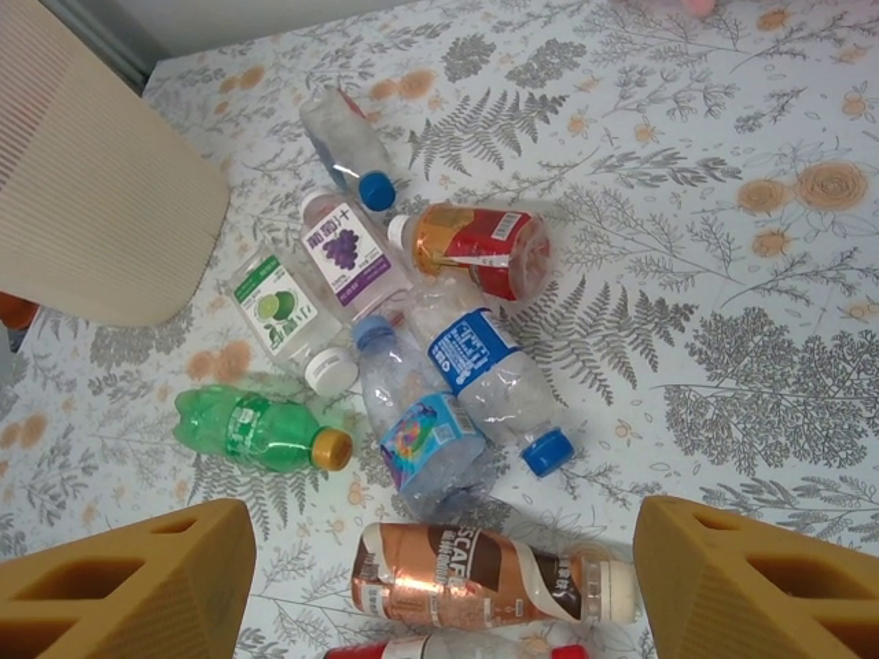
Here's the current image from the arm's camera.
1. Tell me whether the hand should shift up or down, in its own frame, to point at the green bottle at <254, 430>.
Down.
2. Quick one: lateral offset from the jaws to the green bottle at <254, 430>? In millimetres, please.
139 millimetres left.
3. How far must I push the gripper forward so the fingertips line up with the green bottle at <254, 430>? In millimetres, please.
259 millimetres.
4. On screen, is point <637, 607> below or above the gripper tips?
Below.
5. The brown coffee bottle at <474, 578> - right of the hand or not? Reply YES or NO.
YES.
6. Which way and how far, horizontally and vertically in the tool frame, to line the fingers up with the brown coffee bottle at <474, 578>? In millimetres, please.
18 millimetres right, 191 millimetres down.
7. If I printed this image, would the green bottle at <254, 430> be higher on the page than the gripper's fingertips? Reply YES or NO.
YES.
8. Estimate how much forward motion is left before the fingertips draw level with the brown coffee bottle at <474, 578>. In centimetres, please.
14.3 centimetres.
